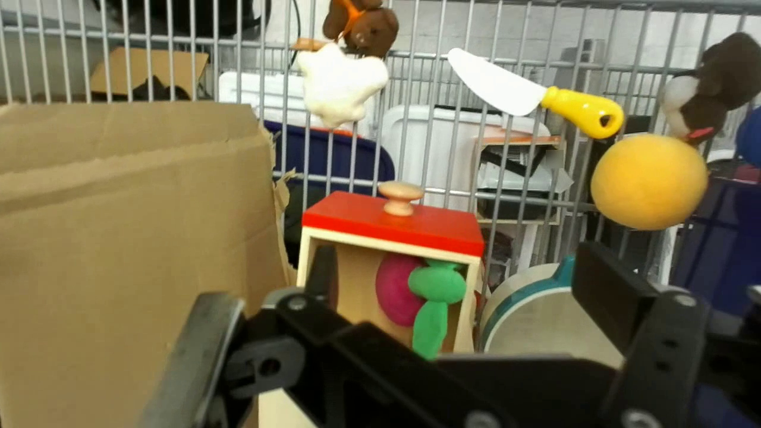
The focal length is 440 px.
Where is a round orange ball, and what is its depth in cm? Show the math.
Position in the image: (651, 171)
Endpoints: (629, 227), (669, 137)
Span in pixels = sqrt((669 - 629)^2 + (227 - 137)^2) = 98 px
Real span: about 6.3 cm
Depth = focal length * real span / span in pixels = 440 * 6.3 / 98 = 28.3 cm
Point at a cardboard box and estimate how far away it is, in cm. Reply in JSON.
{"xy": [144, 201], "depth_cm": 24.5}
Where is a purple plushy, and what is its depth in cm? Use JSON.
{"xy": [400, 304], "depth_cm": 30.7}
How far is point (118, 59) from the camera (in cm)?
78.8
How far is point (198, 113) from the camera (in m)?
0.29
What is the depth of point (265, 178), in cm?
36.6
